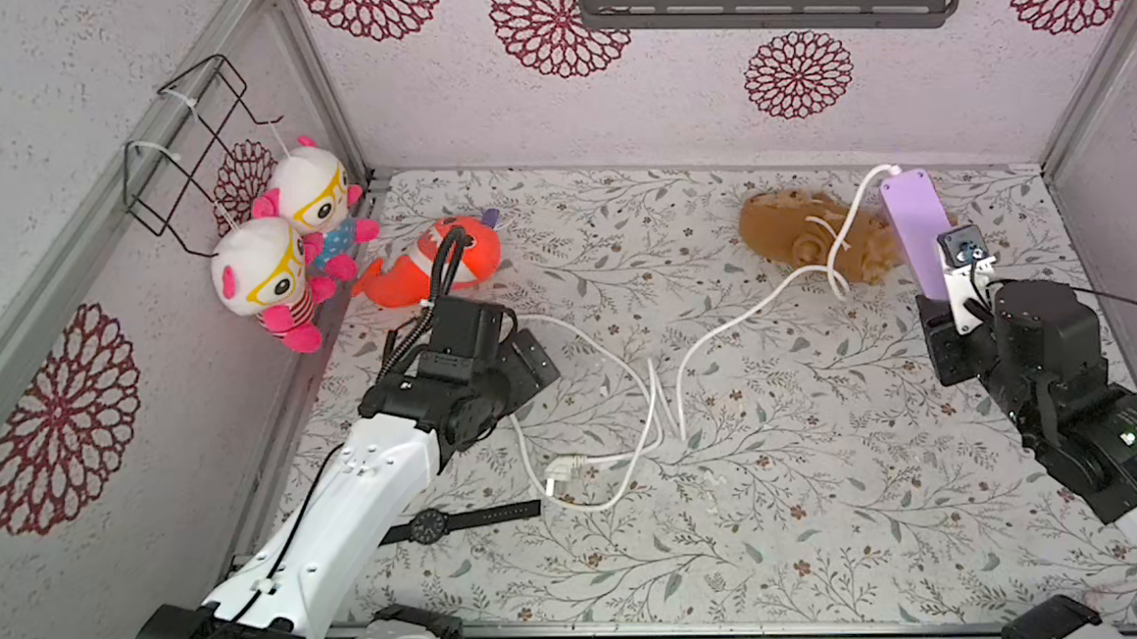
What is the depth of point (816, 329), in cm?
104.2
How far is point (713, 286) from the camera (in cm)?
109.0
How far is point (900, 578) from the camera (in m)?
0.83
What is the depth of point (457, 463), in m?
0.92
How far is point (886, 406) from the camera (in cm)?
96.6
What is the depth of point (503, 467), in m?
0.91
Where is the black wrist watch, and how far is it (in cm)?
(430, 524), 86.1 cm
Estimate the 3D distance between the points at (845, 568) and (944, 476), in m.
0.18
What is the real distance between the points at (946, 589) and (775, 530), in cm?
19.8
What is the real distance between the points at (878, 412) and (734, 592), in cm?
29.9
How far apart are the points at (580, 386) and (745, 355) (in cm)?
23.1
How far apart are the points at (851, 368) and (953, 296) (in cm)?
38.5
